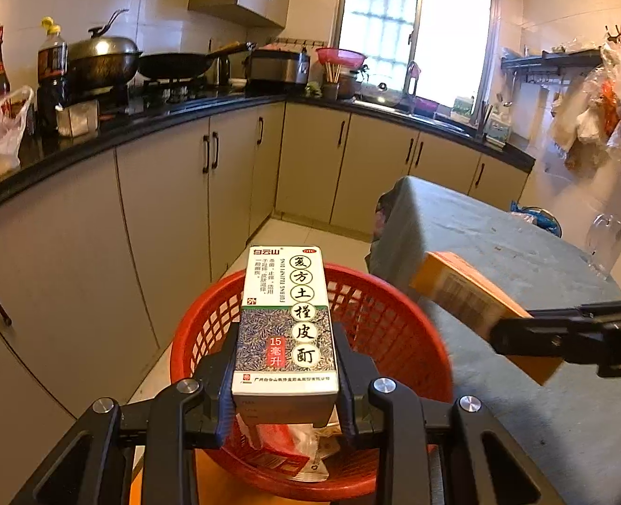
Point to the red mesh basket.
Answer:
(386, 314)

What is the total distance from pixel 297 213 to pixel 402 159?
713 mm

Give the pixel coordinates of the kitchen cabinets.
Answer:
(167, 220)

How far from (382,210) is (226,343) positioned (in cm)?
66.6

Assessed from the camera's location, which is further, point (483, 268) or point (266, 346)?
point (483, 268)

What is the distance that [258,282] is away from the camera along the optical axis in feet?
0.391

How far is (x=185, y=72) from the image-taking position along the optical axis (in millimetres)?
835

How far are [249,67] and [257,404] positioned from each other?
1665 mm

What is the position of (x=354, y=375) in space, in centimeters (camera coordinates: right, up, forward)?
(1.5, -3.9, 8.5)

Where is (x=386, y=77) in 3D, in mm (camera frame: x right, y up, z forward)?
(558, 1219, 1705)

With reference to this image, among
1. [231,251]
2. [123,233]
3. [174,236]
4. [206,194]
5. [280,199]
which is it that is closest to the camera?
[123,233]

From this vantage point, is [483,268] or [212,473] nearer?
[212,473]

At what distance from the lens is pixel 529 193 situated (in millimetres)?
1230

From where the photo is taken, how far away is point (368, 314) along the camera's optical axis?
0.273 metres

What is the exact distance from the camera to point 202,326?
206 mm

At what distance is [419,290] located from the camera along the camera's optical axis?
159 mm

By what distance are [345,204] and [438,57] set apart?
130.3 cm

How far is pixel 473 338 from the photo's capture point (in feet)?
0.750

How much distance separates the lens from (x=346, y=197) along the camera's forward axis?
161.9 centimetres
